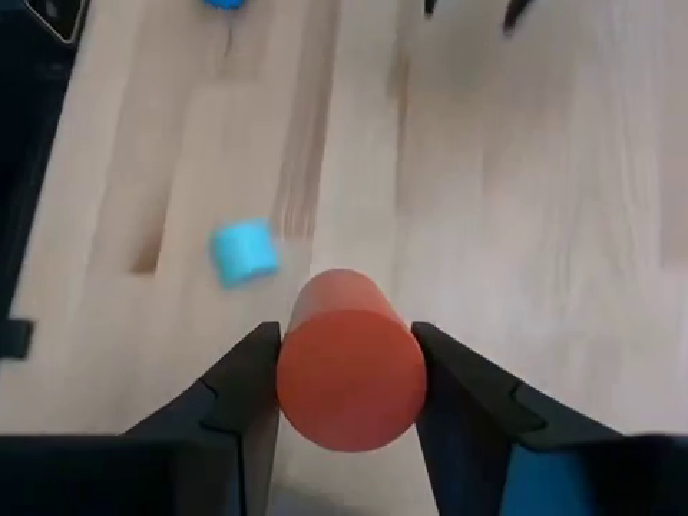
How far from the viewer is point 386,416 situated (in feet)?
0.284

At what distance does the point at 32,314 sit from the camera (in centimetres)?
27.1

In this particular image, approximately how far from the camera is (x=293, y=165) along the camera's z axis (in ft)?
0.931

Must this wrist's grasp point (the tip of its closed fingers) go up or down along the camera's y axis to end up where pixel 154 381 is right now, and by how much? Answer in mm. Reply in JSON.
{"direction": "down", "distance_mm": 53}

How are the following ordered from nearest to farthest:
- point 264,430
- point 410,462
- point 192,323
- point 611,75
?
1. point 264,430
2. point 410,462
3. point 192,323
4. point 611,75

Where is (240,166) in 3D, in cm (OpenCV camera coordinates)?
(-6.5, -5.7, 28.5)

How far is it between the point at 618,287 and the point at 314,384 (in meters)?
0.232

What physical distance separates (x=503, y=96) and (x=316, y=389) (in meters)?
0.256

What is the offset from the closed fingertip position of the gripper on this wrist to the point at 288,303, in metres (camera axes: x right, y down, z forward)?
(-0.032, 0.007, 0.156)

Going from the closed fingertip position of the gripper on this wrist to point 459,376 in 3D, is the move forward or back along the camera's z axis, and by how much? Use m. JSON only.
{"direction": "back", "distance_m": 0.032}

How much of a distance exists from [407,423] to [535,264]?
0.662 ft

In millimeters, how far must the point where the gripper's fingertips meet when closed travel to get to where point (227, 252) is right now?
163

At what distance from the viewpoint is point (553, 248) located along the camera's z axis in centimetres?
26.6

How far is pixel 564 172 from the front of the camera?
275 mm

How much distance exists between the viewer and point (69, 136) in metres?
0.297

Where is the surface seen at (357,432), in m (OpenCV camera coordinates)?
(0.002, 0.032, 0.087)

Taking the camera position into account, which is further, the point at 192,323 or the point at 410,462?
the point at 192,323

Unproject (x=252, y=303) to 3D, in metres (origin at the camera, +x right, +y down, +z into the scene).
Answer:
(-0.054, 0.026, 0.267)

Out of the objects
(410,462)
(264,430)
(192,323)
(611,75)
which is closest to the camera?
(264,430)

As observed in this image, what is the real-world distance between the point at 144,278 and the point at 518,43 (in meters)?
0.270

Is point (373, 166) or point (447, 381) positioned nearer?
point (447, 381)

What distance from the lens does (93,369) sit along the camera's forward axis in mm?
262

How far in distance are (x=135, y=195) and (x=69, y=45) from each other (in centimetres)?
12.2

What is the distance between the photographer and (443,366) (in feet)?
0.271

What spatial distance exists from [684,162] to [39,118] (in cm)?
40.1

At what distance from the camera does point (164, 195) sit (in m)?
0.284

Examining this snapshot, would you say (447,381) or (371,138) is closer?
(447,381)
